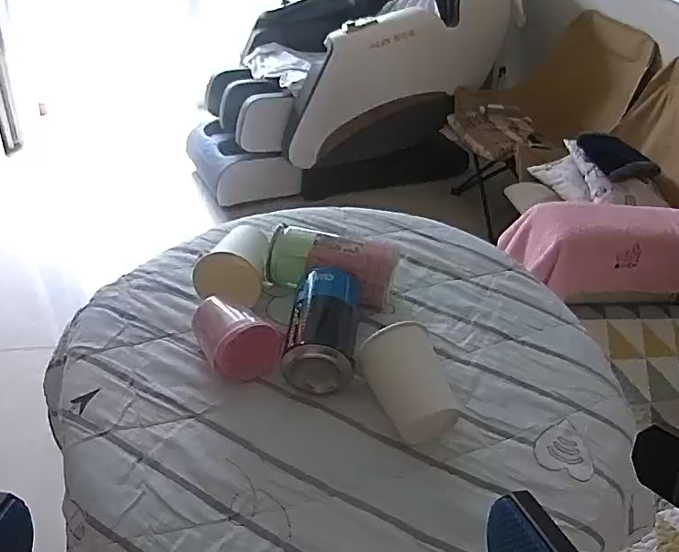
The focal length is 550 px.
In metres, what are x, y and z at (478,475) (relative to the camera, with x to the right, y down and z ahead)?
(0.121, 0.162, 0.433)

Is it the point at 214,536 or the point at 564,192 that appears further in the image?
the point at 564,192

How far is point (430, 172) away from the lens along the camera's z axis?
2.334 metres

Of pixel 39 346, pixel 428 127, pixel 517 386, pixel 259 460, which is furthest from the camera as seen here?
pixel 428 127

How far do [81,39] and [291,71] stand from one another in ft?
4.835

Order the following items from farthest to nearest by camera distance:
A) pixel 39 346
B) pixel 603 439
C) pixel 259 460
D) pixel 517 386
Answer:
pixel 39 346 → pixel 517 386 → pixel 603 439 → pixel 259 460

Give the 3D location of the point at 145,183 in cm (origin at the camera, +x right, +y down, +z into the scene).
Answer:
(-81.5, -40.9, 224.2)

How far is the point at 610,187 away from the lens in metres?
1.420

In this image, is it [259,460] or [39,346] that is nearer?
[259,460]

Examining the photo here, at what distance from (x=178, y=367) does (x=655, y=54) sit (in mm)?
1926

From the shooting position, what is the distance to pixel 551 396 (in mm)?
509

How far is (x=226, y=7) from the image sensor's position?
2.719m

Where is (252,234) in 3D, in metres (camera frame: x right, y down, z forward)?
(-0.093, -0.045, 0.590)

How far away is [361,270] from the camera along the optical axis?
1.837 ft

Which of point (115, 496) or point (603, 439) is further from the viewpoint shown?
point (603, 439)

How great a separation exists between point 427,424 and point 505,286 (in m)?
0.264

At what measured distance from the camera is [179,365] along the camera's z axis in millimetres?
503

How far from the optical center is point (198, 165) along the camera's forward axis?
87.08 inches

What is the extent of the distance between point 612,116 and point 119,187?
1.977 metres

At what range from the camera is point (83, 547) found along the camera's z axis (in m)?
0.362

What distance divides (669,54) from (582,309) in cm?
115.2

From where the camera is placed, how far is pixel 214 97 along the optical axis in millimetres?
2186

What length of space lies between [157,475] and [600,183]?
4.698 feet
